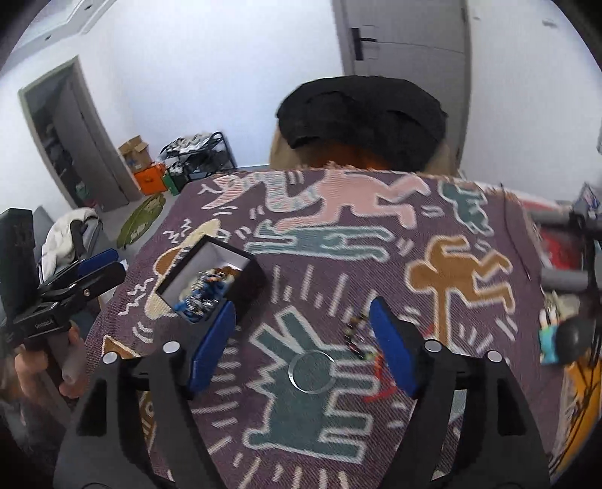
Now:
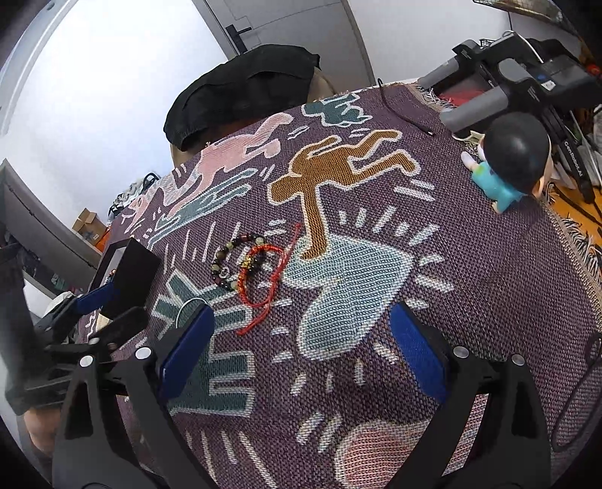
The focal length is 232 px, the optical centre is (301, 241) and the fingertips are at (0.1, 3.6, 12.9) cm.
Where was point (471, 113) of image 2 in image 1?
[562, 280]
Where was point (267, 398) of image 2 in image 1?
[375, 451]
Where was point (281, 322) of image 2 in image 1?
[402, 400]
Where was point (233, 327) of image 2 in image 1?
[358, 392]
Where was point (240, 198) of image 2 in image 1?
[377, 263]
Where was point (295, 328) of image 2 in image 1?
[410, 407]
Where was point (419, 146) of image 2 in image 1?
[519, 286]
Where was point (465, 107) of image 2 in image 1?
[560, 273]
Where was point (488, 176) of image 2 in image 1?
[549, 338]
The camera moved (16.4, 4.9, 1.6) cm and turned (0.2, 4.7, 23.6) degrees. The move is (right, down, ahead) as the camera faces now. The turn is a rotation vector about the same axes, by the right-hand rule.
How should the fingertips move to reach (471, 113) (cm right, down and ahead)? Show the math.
In image 1: (562, 280)
Lens distortion: significant, but it mostly cancels in the depth
Corrected for the turn = (562, 280) rotated by (-0.2, -4.7, -23.6) degrees = (517, 182)
Parallax in y = 182 − 113 = 69 px
Pixels from centre = 182 − 241 = -59 px
Depth = (focal length × move down − pixels from centre × move ahead) ÷ parallax = (232 × 4.9 − (-59) × 1.6) ÷ 69 = (1136.8 − (-94.4)) ÷ 69 = 1231.2 ÷ 69 = 17.8 cm
Right of the camera ≈ 19.2 cm
Down from the camera ≈ -14.5 cm
From the fingertips = (right, down, depth) − fingertips = (19.2, -14.5, 17.8) − (0.1, 3.6, 12.9) = (19.1, -18.1, 4.9) cm
Is that point where the fingertips would close? no
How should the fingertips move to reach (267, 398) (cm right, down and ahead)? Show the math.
In image 1: (375, 451)
Lens distortion: too large to triangulate
Depth ≈ 14.2 cm
Right of the camera ≈ -2.5 cm
Down from the camera ≈ 11.7 cm
From the fingertips = (right, down, depth) − fingertips = (-2.5, 11.7, 14.2) − (0.1, 3.6, 12.9) = (-2.6, 8.1, 1.3) cm
Is that point where the fingertips would close? no
